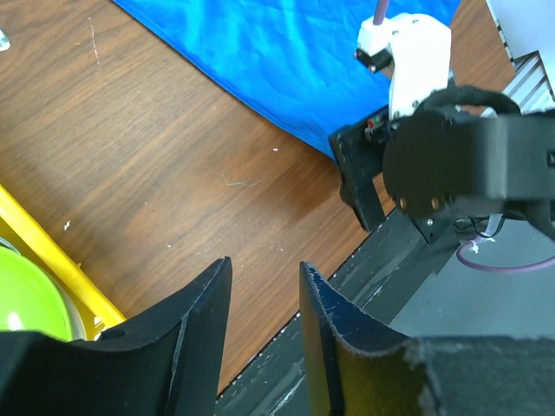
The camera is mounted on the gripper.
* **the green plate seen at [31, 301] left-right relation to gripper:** left
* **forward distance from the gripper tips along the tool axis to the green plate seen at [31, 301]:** 2.4 cm
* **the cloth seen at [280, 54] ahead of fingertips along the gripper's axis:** 29.8 cm
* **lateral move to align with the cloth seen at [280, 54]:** right 0.7 cm
